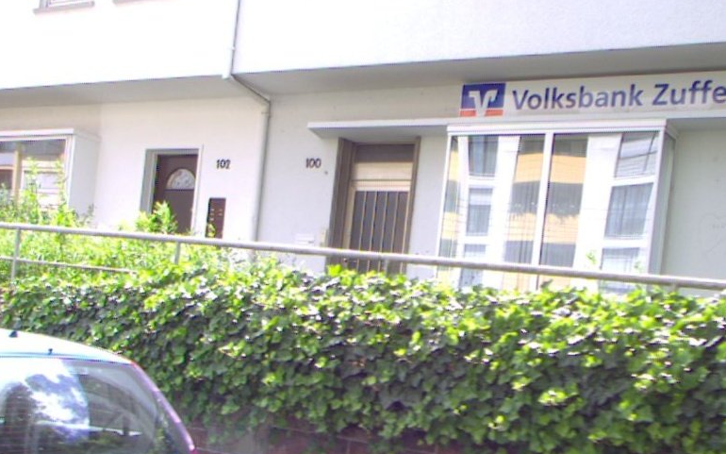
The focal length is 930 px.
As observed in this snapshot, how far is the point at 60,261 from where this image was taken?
6.68m

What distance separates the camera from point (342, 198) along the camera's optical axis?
12554 millimetres

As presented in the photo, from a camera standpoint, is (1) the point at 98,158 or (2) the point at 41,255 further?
(1) the point at 98,158

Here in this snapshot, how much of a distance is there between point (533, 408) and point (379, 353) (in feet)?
2.93

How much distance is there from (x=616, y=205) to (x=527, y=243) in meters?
1.10

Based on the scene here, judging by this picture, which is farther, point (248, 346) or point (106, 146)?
point (106, 146)

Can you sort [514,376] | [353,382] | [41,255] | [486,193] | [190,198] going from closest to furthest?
[514,376]
[353,382]
[41,255]
[486,193]
[190,198]

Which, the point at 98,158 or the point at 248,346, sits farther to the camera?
the point at 98,158

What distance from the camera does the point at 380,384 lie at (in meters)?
4.53

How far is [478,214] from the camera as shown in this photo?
11.5m

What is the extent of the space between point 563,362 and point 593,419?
0.91ft

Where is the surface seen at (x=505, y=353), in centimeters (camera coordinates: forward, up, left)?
(430, -57, -66)

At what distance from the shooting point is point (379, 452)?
4.54 m

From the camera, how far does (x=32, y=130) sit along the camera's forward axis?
52.0 ft

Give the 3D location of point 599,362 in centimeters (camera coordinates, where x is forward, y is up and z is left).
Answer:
(405, -57, -104)

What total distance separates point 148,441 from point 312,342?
1.14m

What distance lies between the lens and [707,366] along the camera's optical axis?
391cm

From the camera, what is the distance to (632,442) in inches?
151

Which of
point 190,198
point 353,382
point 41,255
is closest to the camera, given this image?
point 353,382

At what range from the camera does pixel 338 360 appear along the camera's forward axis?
4693mm

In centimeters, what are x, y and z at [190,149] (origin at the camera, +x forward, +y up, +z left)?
(1395, 105, 250)

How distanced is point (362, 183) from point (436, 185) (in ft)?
3.97

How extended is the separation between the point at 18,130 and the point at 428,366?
518 inches
